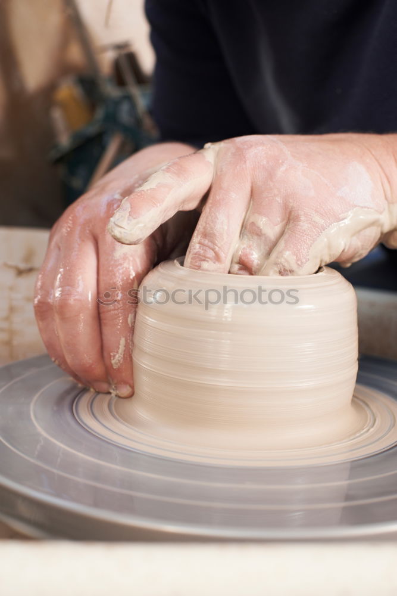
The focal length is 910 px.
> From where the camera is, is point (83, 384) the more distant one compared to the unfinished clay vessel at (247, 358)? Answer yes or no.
Yes
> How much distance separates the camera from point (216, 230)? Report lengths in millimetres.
Close to 594 millimetres.
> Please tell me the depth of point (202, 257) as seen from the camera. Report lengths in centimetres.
Roughly 59.9 centimetres.
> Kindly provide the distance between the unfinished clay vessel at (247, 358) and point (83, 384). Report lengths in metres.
Estimated: 0.158 metres.
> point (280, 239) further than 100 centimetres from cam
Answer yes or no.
No
